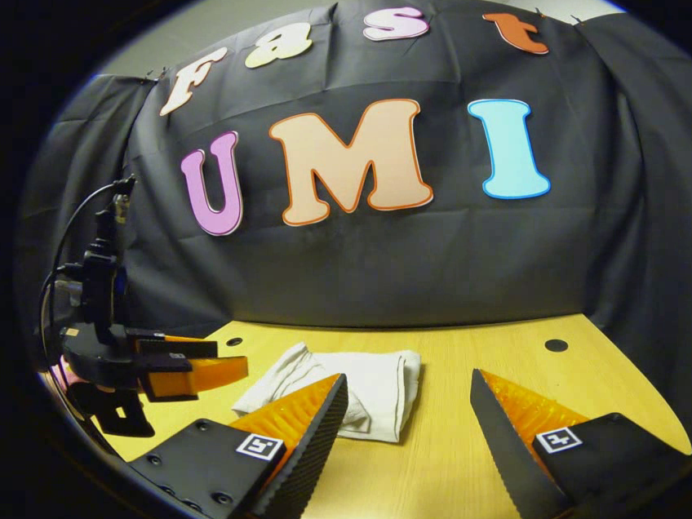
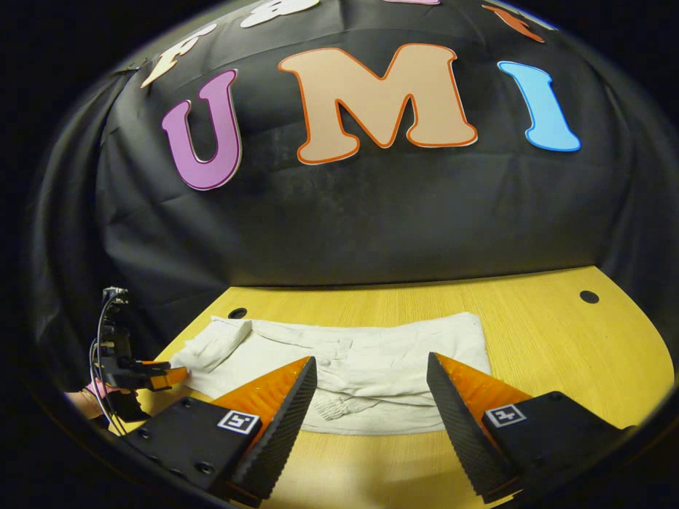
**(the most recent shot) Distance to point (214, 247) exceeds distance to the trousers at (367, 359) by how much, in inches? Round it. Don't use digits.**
Twelve inches.

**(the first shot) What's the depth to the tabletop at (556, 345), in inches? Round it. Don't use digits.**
Fifteen inches.

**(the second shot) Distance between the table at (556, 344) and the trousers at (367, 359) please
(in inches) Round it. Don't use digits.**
Thirteen inches.

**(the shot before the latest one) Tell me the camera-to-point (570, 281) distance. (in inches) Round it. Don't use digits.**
Eighteen inches.

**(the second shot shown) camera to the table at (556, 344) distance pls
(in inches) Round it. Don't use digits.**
Nine inches.

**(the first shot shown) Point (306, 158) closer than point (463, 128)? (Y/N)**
N.

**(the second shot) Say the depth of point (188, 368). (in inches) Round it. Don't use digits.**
Fourteen inches.

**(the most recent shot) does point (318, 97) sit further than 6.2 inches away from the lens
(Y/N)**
Y.

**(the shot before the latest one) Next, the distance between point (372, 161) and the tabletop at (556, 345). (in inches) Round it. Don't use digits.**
Twenty-four inches.

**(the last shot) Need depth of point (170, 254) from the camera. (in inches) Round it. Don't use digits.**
Twenty-five inches.

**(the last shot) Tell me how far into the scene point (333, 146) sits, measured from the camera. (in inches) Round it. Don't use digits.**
Sixteen inches.

